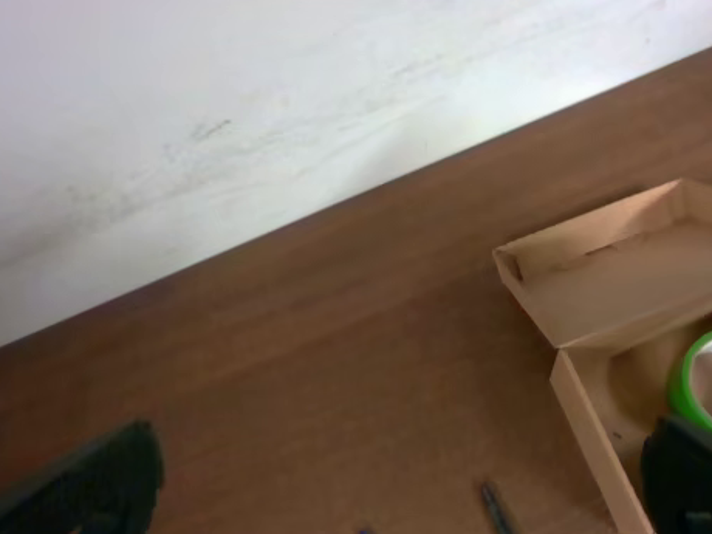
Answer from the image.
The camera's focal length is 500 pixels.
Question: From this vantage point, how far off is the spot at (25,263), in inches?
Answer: The spot at (25,263) appears at a camera distance of 21.5 in.

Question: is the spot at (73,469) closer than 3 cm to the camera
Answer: no

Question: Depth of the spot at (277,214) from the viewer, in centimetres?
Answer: In camera coordinates, the spot at (277,214) has a depth of 59.2 cm.

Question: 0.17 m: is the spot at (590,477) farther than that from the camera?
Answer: yes

